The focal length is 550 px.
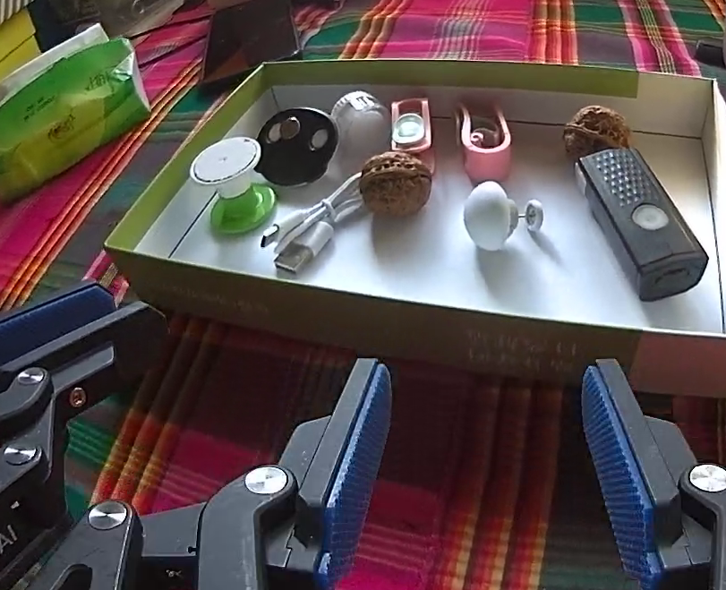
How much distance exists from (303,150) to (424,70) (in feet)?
0.24

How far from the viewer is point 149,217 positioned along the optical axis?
233mm

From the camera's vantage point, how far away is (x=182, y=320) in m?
0.23

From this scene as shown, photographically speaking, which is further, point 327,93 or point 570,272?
point 327,93

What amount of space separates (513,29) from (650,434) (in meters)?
0.33

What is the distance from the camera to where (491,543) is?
14.5cm

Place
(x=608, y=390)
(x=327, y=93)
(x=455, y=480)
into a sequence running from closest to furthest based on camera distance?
(x=608, y=390), (x=455, y=480), (x=327, y=93)

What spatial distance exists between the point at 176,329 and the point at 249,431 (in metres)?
0.06

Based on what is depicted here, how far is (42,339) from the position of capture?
143 millimetres

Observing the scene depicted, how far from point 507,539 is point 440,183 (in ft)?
0.51

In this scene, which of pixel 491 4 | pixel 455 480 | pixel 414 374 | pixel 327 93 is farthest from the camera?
pixel 491 4

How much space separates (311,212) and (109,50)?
23.9 centimetres

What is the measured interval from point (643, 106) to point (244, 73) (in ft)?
0.84

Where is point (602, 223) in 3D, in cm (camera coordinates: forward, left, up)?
(19.1, -8.9, 2.6)

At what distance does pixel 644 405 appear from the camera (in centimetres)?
15.6

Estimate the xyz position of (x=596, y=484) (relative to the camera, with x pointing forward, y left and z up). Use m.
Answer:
(0.146, -0.066, -0.058)

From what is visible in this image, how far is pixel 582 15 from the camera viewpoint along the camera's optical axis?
13.18 inches

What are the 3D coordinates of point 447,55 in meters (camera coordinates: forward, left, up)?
(0.324, -0.050, 0.151)

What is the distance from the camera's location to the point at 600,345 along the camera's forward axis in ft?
0.47

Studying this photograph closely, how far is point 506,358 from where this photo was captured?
165mm

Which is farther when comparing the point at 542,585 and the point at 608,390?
the point at 542,585

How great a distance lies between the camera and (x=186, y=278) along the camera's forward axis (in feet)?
0.66

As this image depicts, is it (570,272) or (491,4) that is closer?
(570,272)
